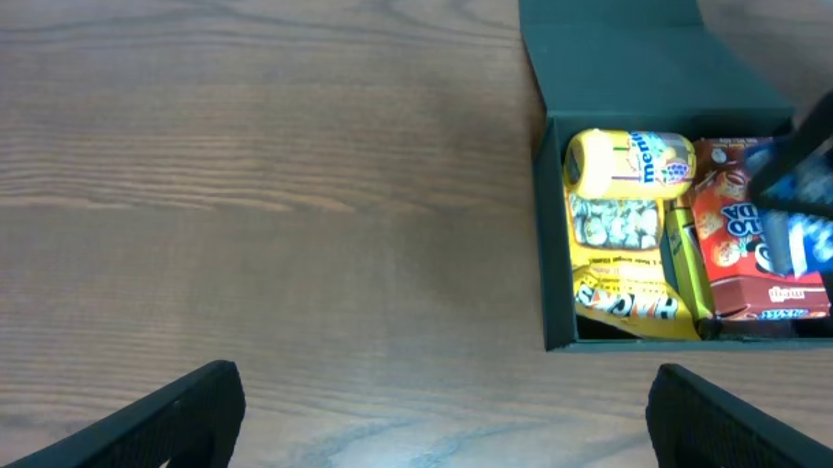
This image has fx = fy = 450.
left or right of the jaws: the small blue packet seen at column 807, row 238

right

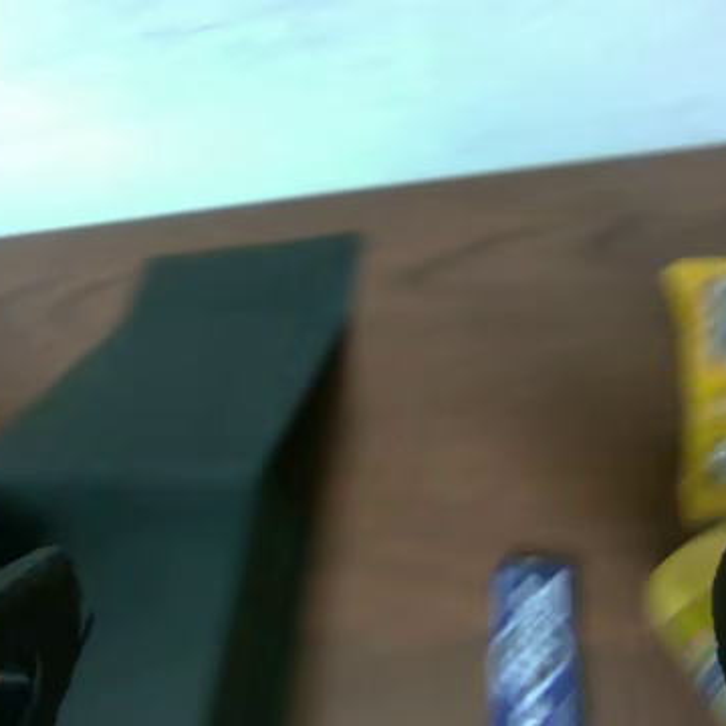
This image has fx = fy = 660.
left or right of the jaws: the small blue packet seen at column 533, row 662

right

